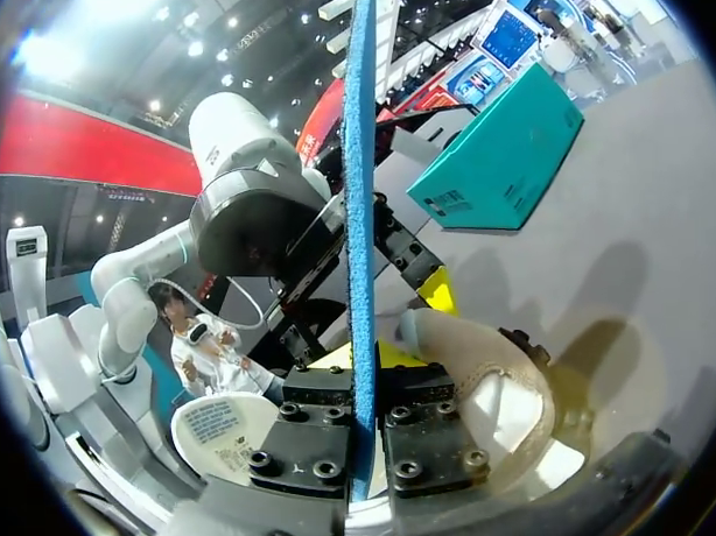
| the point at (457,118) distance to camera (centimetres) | 233.0 |
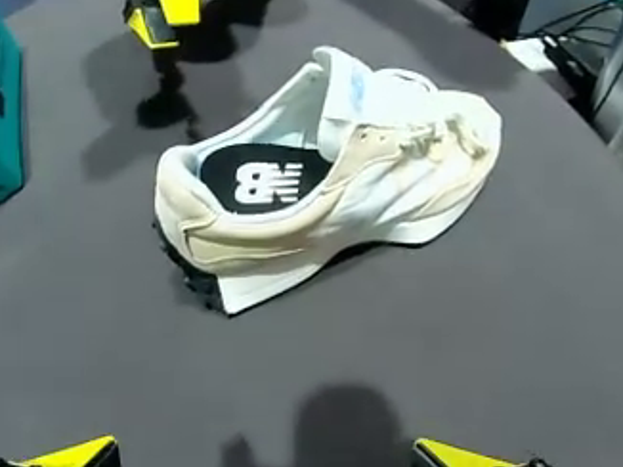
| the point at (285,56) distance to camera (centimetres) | 43.6 |
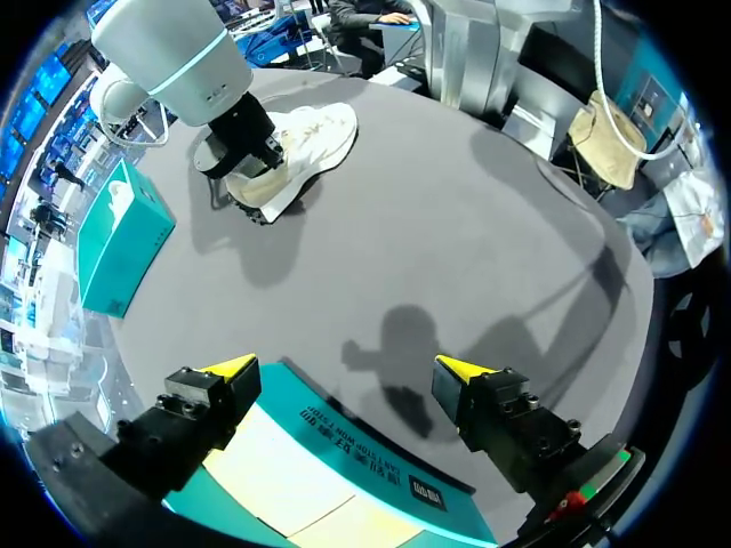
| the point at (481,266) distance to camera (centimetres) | 32.5 |
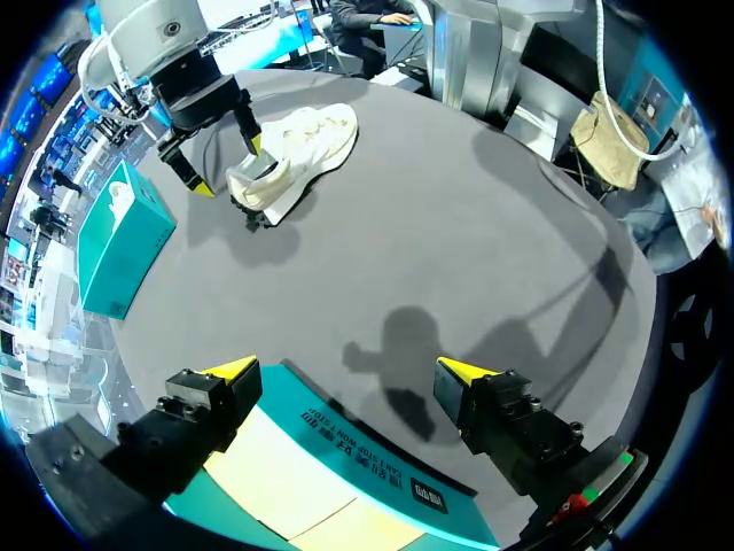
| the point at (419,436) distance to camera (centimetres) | 26.9 |
